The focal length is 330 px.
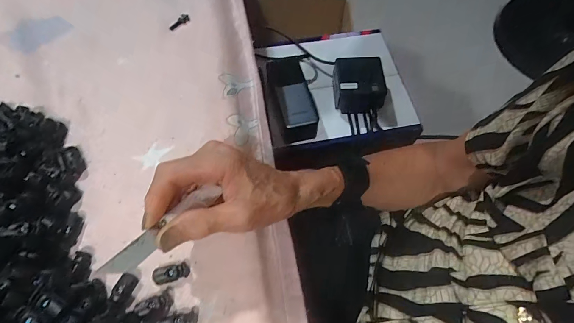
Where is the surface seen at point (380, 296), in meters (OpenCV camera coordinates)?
(0.106, 0.154, 0.371)

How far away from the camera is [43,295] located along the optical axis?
23.4 cm

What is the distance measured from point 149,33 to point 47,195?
22.3 cm

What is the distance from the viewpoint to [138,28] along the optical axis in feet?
1.316

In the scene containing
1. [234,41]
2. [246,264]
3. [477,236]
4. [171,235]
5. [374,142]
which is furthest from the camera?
[374,142]

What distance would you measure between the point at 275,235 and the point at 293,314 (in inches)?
2.77

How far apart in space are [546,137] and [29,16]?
0.556 metres

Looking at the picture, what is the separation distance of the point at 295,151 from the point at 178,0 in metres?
0.266

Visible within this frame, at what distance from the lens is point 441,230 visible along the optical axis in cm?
34.6

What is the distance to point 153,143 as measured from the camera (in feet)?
1.087

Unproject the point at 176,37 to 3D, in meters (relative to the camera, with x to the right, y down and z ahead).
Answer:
(-0.134, -0.151, 0.397)

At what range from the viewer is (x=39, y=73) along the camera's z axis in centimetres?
36.7

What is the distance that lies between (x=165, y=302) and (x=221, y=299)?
4.4 cm

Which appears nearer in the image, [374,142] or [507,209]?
[507,209]

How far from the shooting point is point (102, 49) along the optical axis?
0.391m

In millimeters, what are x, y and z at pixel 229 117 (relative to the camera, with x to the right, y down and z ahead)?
(-60, -46, 341)

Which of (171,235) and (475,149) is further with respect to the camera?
(475,149)

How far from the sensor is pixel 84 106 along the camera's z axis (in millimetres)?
354

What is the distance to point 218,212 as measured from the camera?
23.6cm

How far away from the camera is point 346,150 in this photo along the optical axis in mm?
534

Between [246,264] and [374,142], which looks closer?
[246,264]

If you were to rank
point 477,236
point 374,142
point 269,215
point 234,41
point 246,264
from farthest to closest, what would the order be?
point 374,142 > point 234,41 > point 477,236 > point 246,264 > point 269,215

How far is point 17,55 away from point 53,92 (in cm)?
7.4
